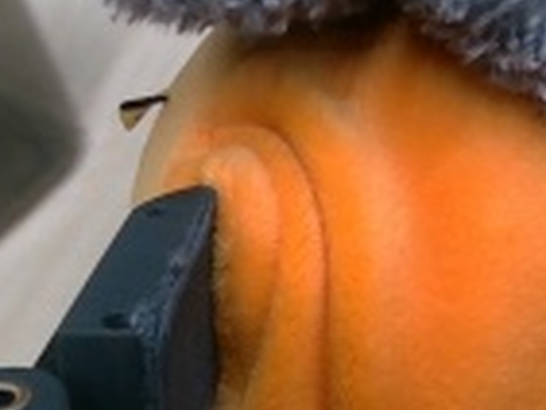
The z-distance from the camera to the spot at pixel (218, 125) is 9.8 cm.
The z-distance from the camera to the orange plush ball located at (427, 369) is 7.8 cm.
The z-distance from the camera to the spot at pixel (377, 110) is 8.5 cm.
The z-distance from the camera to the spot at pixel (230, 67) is 10.1 cm.
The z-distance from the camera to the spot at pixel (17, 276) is 28.6 cm.
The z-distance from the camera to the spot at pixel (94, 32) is 38.3 cm.
